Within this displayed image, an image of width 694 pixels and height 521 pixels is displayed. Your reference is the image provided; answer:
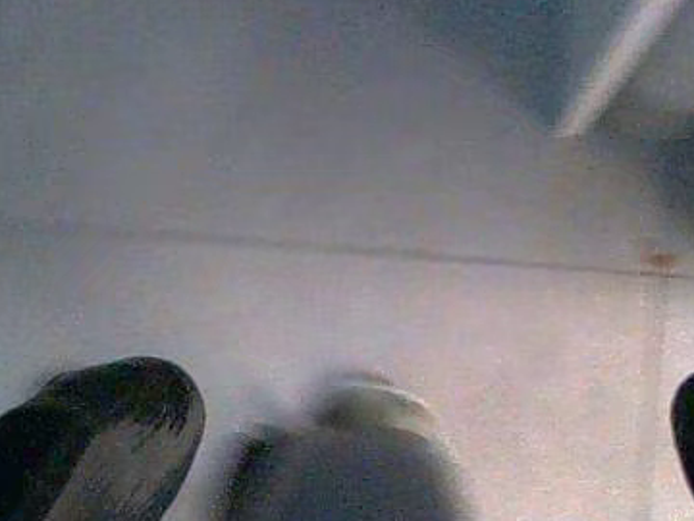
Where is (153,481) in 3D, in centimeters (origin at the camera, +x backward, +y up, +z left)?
(-9.1, -2.6, 2.3)

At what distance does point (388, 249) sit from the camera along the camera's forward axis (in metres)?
0.629

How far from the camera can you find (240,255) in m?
0.636

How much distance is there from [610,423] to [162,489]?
0.571 meters

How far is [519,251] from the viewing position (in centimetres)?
62.6

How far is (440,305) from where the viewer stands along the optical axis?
0.622m

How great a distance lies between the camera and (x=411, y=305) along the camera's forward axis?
0.623 metres

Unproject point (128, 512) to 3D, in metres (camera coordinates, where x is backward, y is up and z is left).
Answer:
(-0.082, -0.027, 0.023)

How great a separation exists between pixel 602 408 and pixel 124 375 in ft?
1.894

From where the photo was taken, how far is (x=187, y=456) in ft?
0.347

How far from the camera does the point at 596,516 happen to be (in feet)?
1.970

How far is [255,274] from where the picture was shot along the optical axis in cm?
63.3

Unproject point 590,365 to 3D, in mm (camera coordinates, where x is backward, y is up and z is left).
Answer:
(-614, -84, -194)

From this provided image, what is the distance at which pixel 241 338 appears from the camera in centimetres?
62.4

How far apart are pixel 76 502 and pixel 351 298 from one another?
558 millimetres
